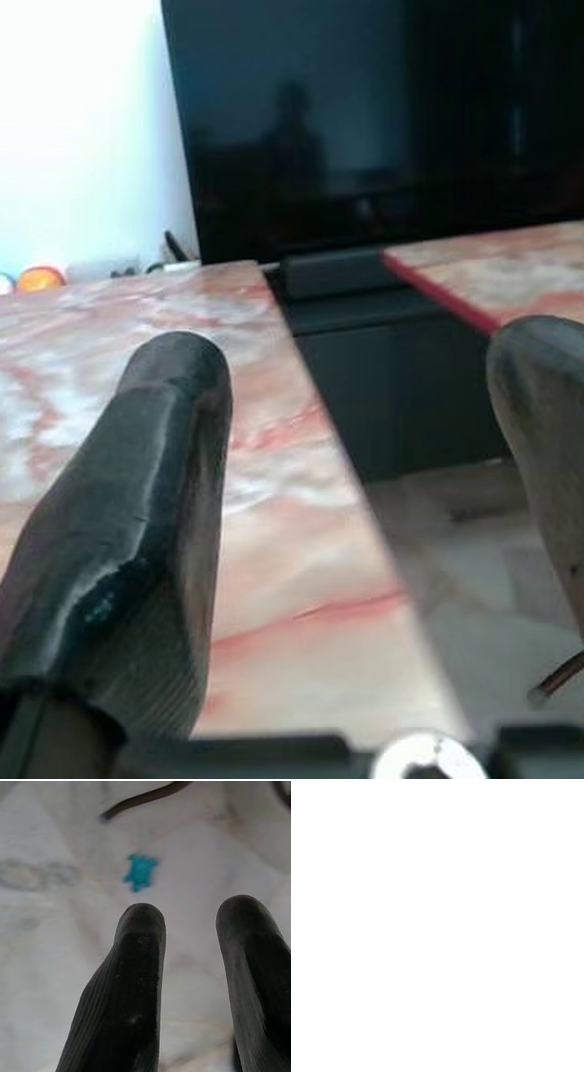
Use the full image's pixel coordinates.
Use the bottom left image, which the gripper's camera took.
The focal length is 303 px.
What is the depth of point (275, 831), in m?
0.761
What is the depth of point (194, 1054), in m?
0.624
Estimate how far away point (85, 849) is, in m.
0.764
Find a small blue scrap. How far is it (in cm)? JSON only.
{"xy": [141, 871], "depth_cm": 70.5}
